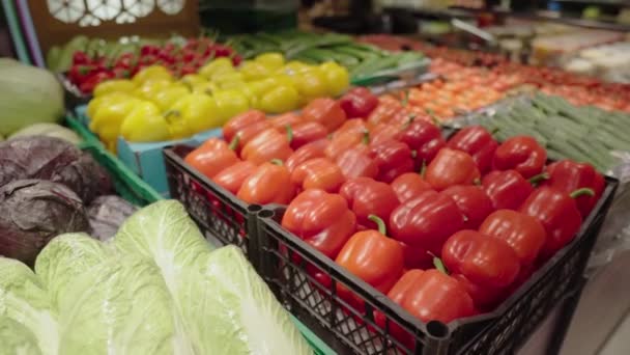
1. the red bell pepper @ (371,261) vs the black plastic crate @ (211,203), which is further away
(A) the black plastic crate
(B) the red bell pepper
A
2. If I'm looking through this camera, how far away is the green cabbage @ (163,238)?
(A) 1.482 meters
(B) 0.820 meters
B
3. What's the red bell pepper @ (371,261)'s width?
(A) 0.117 meters
(B) 0.243 meters
(C) 0.169 meters
(D) 0.081 meters
D
4. How far off is the black plastic crate @ (211,203) from the green cabbage @ (163,238)?
(A) 0.152 meters
(B) 0.292 meters
(C) 0.561 meters
A
5. is the green cabbage @ (163,238) thinner than 0.05 meters across
(A) No
(B) Yes
A
